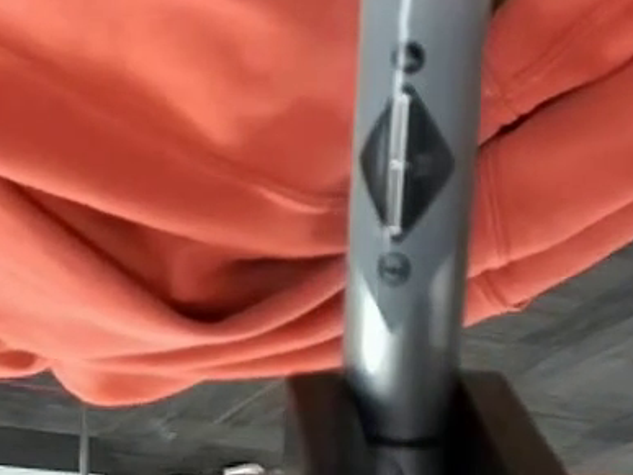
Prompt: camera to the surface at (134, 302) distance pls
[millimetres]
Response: 419

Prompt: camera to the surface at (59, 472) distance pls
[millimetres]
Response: 3132

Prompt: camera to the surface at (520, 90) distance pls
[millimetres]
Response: 439

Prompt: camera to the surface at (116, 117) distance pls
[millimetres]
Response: 393

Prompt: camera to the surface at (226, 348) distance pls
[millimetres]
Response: 447

